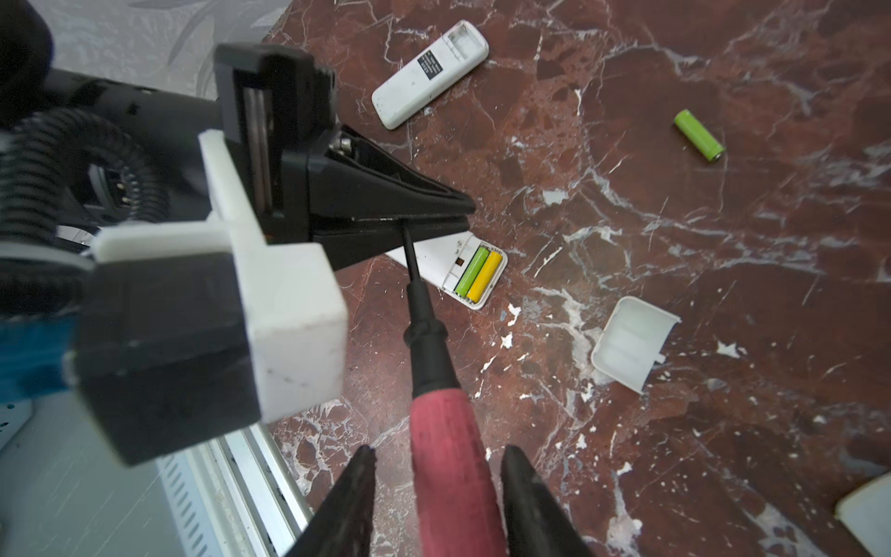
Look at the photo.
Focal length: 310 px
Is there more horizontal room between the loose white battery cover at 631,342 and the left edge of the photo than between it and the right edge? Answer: yes
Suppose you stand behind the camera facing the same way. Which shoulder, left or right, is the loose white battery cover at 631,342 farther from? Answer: left
